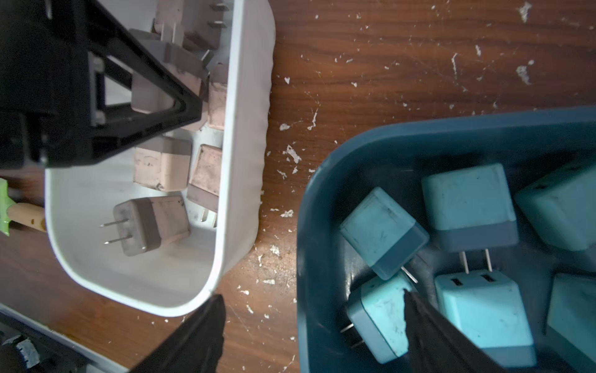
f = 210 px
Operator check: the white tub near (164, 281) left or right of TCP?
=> That's left.
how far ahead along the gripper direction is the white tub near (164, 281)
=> Approximately 5 cm.
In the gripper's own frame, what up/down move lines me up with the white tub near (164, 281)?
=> It's 5 cm down.
